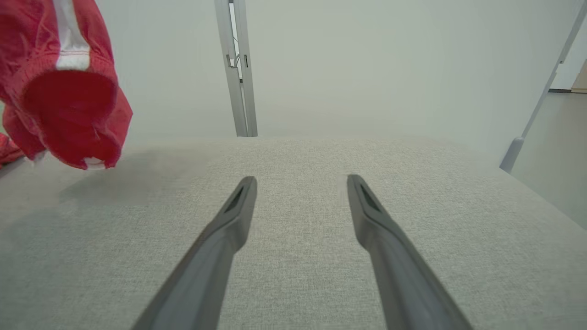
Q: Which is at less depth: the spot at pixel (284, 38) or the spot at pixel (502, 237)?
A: The spot at pixel (502, 237)
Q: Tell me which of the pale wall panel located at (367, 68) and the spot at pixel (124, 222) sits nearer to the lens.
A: The spot at pixel (124, 222)
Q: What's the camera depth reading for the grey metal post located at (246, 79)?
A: 703 millimetres
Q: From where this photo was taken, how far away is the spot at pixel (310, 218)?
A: 260 millimetres
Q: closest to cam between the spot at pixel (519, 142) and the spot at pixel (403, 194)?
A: The spot at pixel (403, 194)
